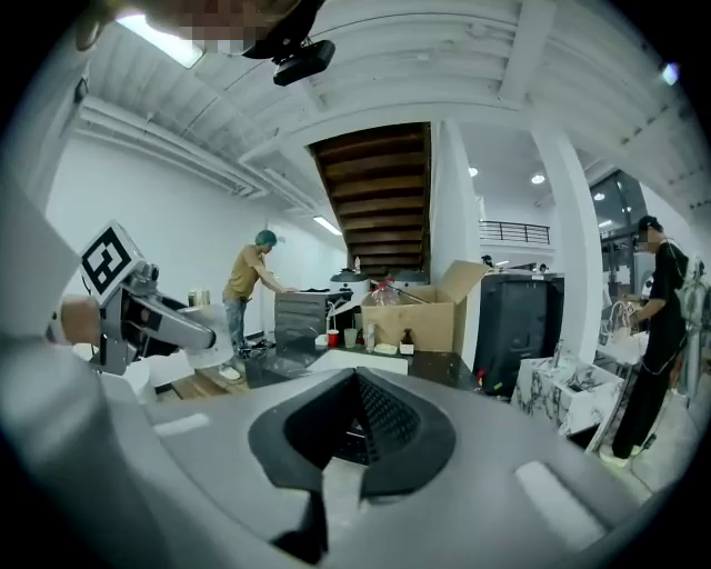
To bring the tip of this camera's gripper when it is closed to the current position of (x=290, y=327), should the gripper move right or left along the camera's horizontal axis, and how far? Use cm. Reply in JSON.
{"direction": "left", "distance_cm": 52.4}

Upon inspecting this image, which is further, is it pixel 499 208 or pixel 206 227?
pixel 499 208

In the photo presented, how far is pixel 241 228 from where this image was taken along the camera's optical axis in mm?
2226

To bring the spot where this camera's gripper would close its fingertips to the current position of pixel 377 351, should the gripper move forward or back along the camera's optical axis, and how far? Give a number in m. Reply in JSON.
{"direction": "forward", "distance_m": 0.790}

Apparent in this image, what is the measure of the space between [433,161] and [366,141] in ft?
2.934

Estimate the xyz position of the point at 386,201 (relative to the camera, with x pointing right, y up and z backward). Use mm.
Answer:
(410, 1080, -2059)

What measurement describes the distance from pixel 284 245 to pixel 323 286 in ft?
5.697

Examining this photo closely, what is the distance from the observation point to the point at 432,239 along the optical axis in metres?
2.473

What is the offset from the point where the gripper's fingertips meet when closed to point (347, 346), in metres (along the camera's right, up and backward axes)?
(-0.039, -0.321, -0.862)

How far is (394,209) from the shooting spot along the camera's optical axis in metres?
2.096

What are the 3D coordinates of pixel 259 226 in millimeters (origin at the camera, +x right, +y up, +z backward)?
(-1618, 979, -2545)

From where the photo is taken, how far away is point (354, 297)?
202.3cm

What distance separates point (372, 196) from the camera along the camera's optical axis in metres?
2.047

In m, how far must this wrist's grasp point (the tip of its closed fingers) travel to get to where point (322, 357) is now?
0.792

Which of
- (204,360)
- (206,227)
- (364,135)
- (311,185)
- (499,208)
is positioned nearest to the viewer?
(204,360)

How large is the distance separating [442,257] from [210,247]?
2.921 meters

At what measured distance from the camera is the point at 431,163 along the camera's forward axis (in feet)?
5.652

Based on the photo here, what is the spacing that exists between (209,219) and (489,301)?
124.09 inches

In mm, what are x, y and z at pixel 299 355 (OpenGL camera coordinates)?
(-289, -372, -814)

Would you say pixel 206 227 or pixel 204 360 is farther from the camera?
pixel 206 227

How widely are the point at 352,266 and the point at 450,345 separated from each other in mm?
2421

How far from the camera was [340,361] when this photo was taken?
77.9 centimetres

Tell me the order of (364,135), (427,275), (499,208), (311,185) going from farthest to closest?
1. (499,208)
2. (427,275)
3. (311,185)
4. (364,135)

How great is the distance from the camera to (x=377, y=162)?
5.397 feet

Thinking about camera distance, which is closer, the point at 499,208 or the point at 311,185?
the point at 311,185

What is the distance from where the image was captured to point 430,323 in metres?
0.856

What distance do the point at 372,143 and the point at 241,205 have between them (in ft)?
6.816
